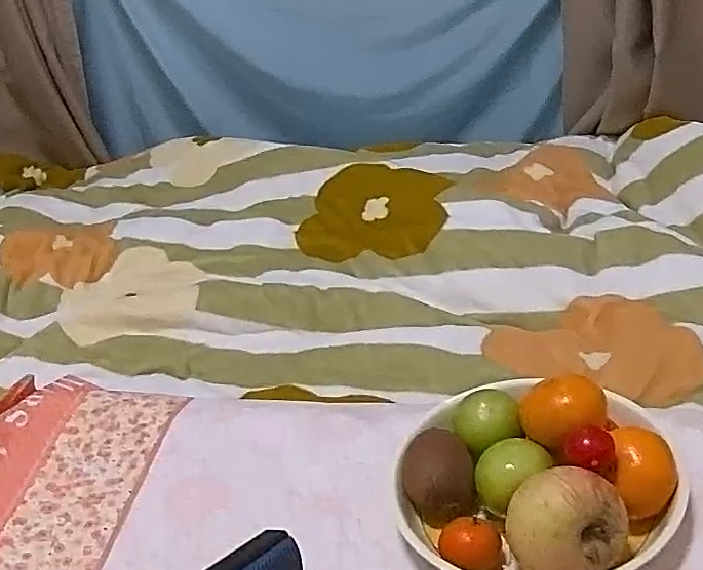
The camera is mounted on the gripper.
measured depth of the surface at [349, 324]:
103.2 cm
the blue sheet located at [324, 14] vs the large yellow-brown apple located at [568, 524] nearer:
the large yellow-brown apple
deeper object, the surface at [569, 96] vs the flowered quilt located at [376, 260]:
the surface at [569, 96]
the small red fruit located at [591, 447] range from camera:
44.0 cm
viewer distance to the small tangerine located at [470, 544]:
43.7 cm
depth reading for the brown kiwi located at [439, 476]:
48.4 cm
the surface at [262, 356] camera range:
101.7 cm
